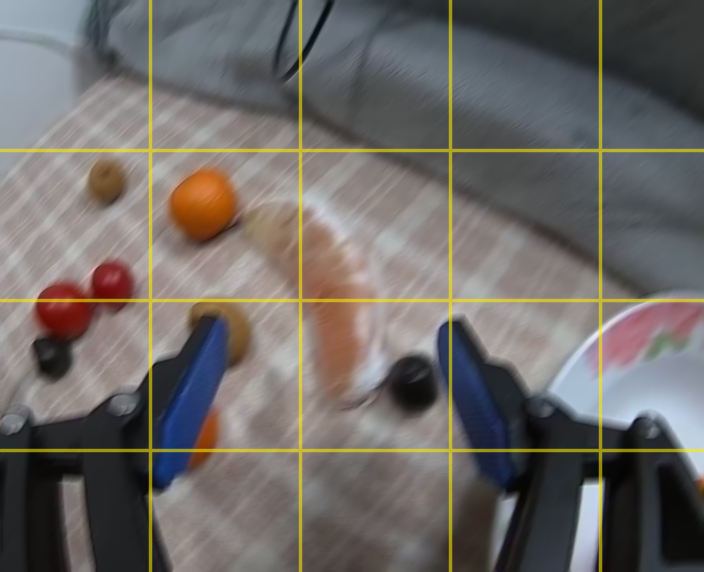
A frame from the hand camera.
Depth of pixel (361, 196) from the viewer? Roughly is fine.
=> 21 cm.
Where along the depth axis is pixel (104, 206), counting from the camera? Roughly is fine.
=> 22 cm.
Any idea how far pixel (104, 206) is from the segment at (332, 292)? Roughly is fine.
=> 17 cm.
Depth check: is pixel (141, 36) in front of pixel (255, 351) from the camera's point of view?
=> Nope.
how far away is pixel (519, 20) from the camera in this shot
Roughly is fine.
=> 16 cm.
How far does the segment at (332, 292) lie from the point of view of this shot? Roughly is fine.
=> 17 cm.
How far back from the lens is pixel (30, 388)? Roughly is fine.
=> 17 cm.
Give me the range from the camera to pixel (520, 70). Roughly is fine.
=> 16 cm.
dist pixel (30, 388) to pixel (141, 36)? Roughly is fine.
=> 28 cm.
